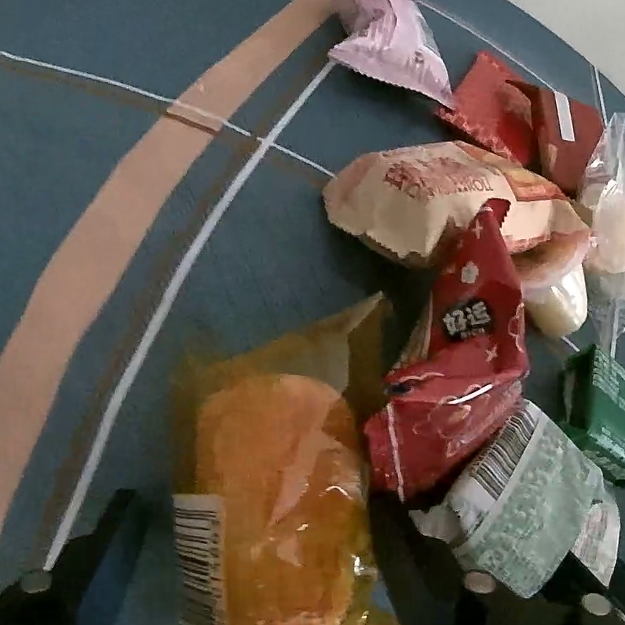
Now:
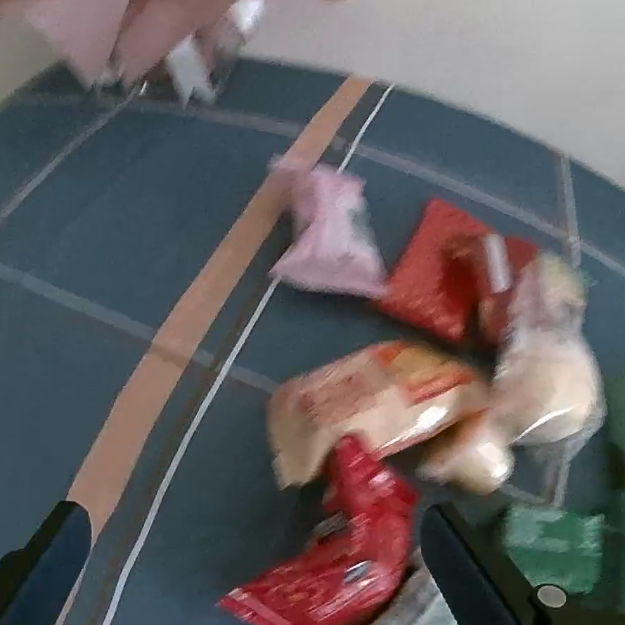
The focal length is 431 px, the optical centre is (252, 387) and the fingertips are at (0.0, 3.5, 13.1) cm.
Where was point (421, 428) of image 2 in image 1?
[520, 234]
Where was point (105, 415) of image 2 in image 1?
[99, 185]
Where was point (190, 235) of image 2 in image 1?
[217, 23]
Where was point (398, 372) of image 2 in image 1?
[495, 167]
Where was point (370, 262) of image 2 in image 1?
[440, 72]
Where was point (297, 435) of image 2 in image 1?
[392, 207]
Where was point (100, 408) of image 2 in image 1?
[93, 176]
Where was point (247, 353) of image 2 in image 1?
[294, 132]
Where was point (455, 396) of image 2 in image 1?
[551, 209]
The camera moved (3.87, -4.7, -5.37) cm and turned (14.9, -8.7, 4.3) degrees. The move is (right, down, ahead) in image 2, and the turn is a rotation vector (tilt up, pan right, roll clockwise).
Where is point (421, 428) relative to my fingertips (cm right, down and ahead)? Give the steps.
Same point in image 1: (520, 234)
Lens distortion: too large to triangulate
Depth by eye: about 16.6 cm
Right of the camera: about 6.9 cm
Down from the camera: about 1.7 cm
Offset = (right, down, depth) - fingertips = (6.9, 1.7, 16.6) - (0.0, 3.5, 13.1) = (6.9, -1.8, 3.5) cm
Would the fingertips close on that exact spot? no
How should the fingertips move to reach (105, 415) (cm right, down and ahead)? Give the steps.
Same point in image 1: (99, 185)
Lens distortion: too large to triangulate
Depth by eye: about 21.3 cm
Right of the camera: about -7.6 cm
Down from the camera: about 1.4 cm
Offset = (right, down, depth) - fingertips = (-7.6, 1.4, 21.3) - (0.0, 3.5, 13.1) = (-7.6, -2.1, 8.2) cm
Would the fingertips close on that exact spot? no
